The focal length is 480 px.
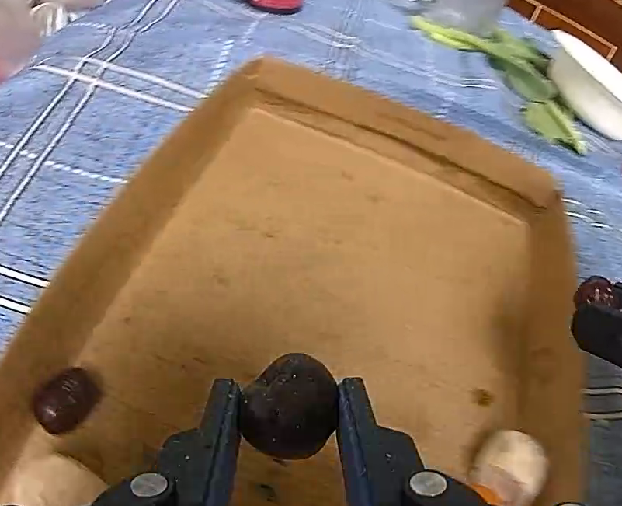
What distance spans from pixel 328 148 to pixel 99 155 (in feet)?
0.435

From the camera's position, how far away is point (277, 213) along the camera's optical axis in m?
0.239

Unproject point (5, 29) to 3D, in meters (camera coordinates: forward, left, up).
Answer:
(0.537, 0.442, 0.331)

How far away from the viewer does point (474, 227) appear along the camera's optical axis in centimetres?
27.1

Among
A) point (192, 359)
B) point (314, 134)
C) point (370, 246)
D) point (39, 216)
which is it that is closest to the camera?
point (192, 359)

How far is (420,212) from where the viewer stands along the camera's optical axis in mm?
266

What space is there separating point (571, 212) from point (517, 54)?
22.2 centimetres

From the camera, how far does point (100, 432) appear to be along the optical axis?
15.2cm

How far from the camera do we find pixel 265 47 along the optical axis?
13.23 inches

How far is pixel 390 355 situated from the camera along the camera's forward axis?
0.203m

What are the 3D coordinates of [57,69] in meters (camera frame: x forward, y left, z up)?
(0.258, 0.161, 0.119)

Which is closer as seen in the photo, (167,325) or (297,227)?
(167,325)

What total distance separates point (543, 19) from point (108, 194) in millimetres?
994

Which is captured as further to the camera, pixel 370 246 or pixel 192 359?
pixel 370 246

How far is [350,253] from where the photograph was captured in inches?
9.19

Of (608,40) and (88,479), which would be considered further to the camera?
(608,40)

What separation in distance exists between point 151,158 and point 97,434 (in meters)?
0.115

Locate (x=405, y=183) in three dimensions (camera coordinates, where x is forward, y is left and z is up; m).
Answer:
(0.279, -0.057, 0.041)

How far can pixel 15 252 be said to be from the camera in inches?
7.39

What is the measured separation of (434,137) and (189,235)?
0.500 ft

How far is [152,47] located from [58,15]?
0.616 m

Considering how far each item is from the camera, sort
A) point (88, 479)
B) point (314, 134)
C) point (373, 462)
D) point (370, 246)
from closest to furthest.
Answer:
point (373, 462) → point (88, 479) → point (370, 246) → point (314, 134)

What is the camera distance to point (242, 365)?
18.3 cm
